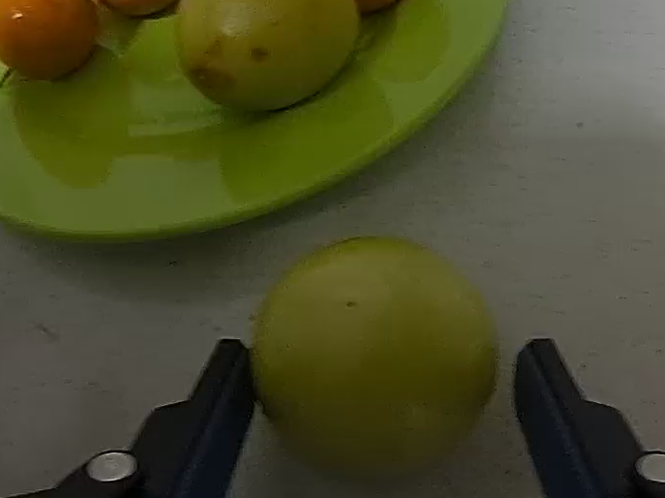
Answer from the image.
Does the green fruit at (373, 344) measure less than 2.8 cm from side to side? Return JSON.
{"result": false}

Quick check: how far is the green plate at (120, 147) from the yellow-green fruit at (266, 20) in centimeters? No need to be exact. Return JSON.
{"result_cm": 6}

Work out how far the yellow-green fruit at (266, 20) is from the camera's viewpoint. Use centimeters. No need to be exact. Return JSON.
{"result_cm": 14}

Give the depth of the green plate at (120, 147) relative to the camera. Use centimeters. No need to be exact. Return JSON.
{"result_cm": 17}

